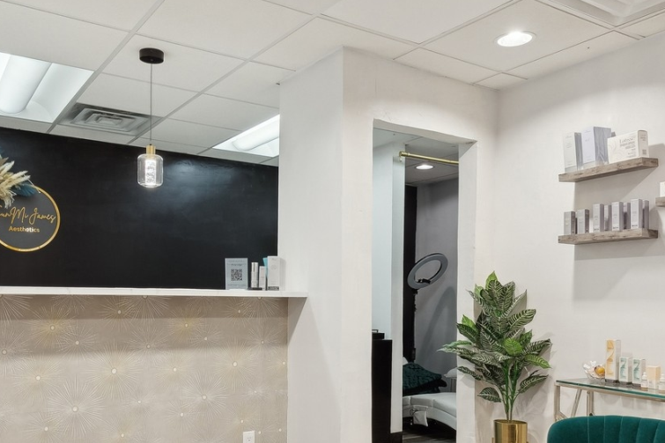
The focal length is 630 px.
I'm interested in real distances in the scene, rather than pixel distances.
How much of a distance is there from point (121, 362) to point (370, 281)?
141 centimetres

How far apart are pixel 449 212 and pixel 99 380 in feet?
15.2

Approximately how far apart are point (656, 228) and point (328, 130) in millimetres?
1780

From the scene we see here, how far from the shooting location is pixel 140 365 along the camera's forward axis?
3.19 metres

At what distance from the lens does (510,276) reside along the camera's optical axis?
13.4 ft

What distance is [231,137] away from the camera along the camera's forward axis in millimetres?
5290

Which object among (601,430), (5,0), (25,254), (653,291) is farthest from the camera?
(25,254)

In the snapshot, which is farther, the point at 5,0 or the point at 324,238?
the point at 324,238

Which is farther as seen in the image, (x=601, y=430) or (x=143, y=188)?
(x=143, y=188)

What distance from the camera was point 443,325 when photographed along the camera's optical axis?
6.75 m

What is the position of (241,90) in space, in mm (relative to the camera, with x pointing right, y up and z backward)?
(-600, 832, -4134)

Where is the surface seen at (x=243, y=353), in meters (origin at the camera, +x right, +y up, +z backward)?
(-0.53, -0.78, -3.60)

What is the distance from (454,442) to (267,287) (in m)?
2.80

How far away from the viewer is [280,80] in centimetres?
401

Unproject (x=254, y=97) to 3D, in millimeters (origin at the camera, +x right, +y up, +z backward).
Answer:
(-533, 814, -4284)

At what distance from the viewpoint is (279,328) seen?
3756 mm

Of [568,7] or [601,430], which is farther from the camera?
[568,7]

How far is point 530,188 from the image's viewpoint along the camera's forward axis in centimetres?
403

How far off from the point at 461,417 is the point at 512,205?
1382 millimetres

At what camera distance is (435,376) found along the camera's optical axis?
20.1ft

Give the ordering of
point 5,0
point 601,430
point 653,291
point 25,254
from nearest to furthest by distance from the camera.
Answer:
point 601,430
point 5,0
point 653,291
point 25,254

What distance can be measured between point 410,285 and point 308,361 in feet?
11.3

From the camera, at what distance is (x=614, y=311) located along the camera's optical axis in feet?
11.6
